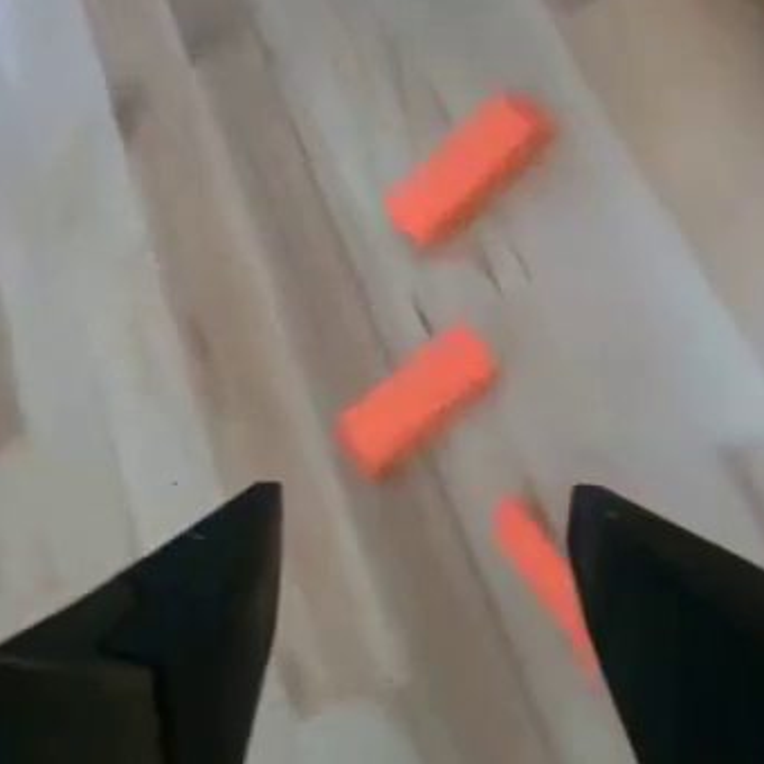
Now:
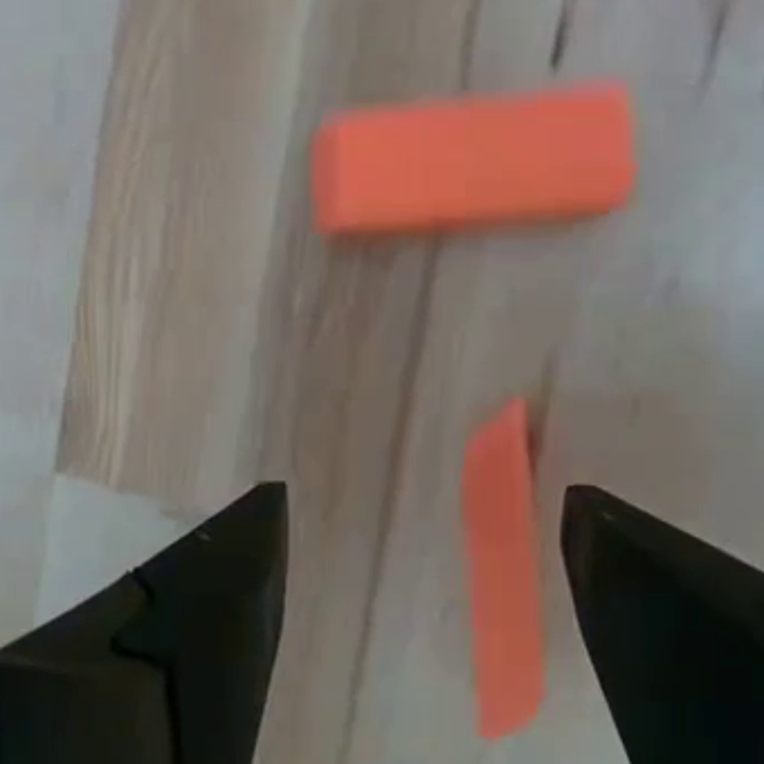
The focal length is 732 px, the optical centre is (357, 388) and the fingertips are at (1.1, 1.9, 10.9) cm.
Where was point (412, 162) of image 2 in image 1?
[387, 415]
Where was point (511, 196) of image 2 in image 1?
[443, 402]
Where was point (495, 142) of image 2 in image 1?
[420, 383]
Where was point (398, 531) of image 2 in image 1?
[506, 618]
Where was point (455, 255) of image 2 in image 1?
[440, 453]
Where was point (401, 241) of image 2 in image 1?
[407, 461]
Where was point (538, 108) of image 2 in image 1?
[433, 357]
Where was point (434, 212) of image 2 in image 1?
[411, 432]
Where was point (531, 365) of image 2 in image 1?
[513, 476]
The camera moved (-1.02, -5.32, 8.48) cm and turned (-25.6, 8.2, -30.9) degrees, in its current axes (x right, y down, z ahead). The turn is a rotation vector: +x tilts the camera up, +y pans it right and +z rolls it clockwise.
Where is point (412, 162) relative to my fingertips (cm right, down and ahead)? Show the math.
Same point in image 1: (387, 415)
Lens distortion: small
With the camera's turn undone = (387, 415) rotated by (25.6, -8.2, 30.9) degrees = (357, 70)
Parallax in y = 70 - 162 = -92 px
Pixels from centre = 70 - 388 = -318 px
Depth = (focal length · move down - pixels from centre · move ahead) / parallax = (732 · (-5.32) - (-318) · 8.48) / (-92) = (-3894.24 - (-2696.64)) / (-92) = -1197.6 / (-92) = 13.0 cm
Right of the camera = (x - centre x) · depth / focal length = (412 - 357) · 13.0 / 732 = 1.0 cm
Down from the camera = (y - centre y) · depth / focal length = (162 - 388) · 13.0 / 732 = -4.0 cm
Offset = (right, down, depth) - fingertips = (1.0, -4.0, 13.0) - (1.1, 1.9, 10.9) = (-0.1, -5.9, 2.1) cm
Between the fingers? no
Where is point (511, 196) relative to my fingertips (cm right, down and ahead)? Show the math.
Same point in image 1: (443, 402)
Lens distortion: small
With the camera's turn undone = (443, 402) rotated by (25.6, -8.2, 30.9) degrees = (415, 91)
Parallax in y = 91 - 196 = -105 px
Pixels from centre = 91 - 388 = -297 px
Depth = (focal length · move down - pixels from centre · move ahead) / parallax = (732 · (-5.32) - (-297) · 8.48) / (-105) = (-3894.24 - (-2518.56)) / (-105) = -1375.68 / (-105) = 13.1 cm
Right of the camera = (x - centre x) · depth / focal length = (511 - 357) · 13.1 / 732 = 2.8 cm
Down from the camera = (y - centre y) · depth / focal length = (196 - 388) · 13.1 / 732 = -3.4 cm
Offset = (right, down, depth) - fingertips = (2.8, -3.4, 13.1) - (1.1, 1.9, 10.9) = (1.7, -5.3, 2.2) cm
Between the fingers? no
